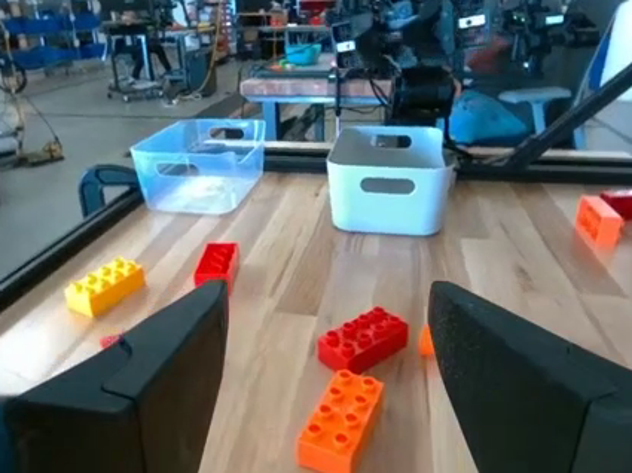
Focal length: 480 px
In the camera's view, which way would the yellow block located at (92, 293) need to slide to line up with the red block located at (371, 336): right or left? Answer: right
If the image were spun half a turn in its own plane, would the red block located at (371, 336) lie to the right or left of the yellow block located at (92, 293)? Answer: left
